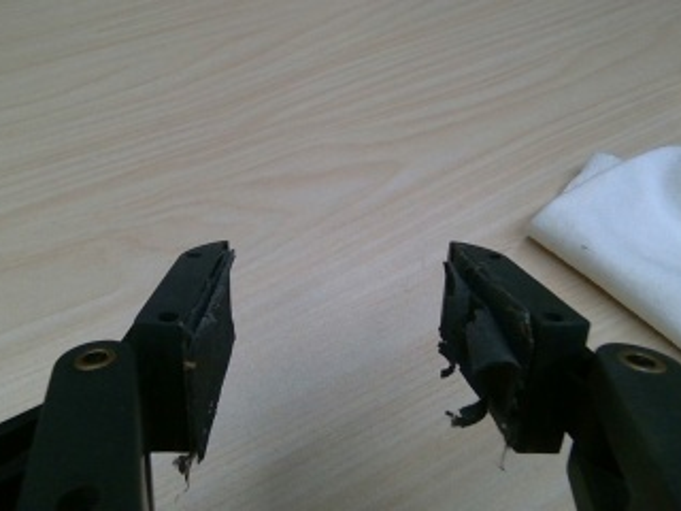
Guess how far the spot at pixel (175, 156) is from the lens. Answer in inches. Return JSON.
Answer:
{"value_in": 8.1}
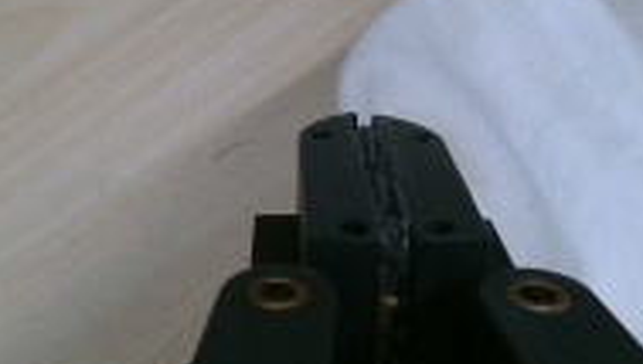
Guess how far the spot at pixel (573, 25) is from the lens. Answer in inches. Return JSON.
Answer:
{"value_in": 6.3}
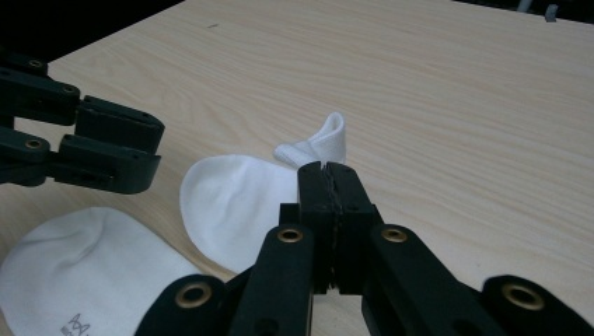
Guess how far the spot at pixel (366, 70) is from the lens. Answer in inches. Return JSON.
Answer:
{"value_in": 12.2}
